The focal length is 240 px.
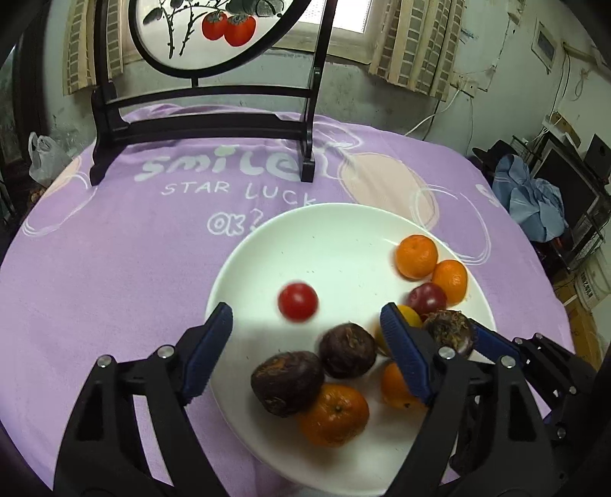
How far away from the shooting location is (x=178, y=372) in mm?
64

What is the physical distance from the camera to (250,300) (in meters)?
0.17

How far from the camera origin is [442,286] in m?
0.18

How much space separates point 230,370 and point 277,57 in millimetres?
949

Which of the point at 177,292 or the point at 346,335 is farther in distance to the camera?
the point at 177,292

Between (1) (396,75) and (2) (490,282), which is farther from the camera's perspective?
(1) (396,75)

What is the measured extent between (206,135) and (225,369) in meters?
0.32

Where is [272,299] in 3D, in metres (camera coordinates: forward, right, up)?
(0.183, -0.026, -0.045)

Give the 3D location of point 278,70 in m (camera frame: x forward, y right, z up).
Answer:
(0.717, -0.103, 0.657)

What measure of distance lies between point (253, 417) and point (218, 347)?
0.06 m

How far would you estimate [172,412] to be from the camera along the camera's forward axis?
0.146 feet

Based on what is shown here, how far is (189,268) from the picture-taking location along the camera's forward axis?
7.50 inches

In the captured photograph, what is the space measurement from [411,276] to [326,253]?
0.09 meters

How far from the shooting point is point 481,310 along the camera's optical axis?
18.2 centimetres

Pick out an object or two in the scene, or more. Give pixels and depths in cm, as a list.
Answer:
- black-framed round painted screen [206,126]: 29.9 cm
- red tomato [298,301]: 16.8 cm
- white plate [336,237]: 22.9 cm
- purple tablecloth [115,260]: 17.6 cm

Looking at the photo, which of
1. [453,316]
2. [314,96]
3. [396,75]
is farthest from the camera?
[396,75]

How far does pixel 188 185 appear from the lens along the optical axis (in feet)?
0.84

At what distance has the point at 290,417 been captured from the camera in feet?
0.41
